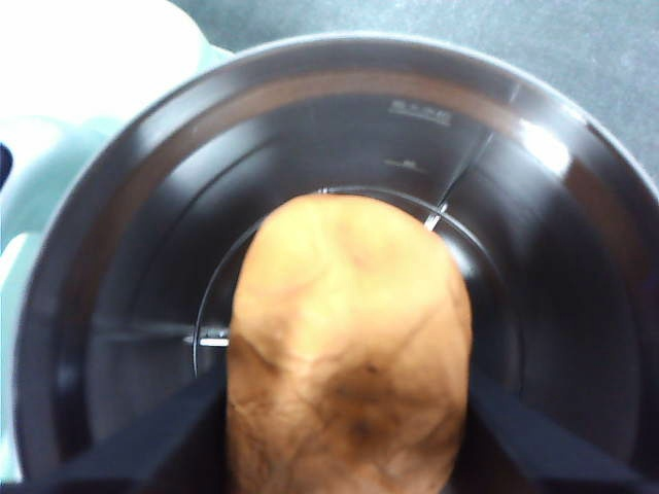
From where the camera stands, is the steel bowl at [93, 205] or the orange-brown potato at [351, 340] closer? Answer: orange-brown potato
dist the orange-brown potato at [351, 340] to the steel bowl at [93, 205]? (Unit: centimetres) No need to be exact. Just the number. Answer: 7
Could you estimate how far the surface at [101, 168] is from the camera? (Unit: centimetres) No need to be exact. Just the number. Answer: 10
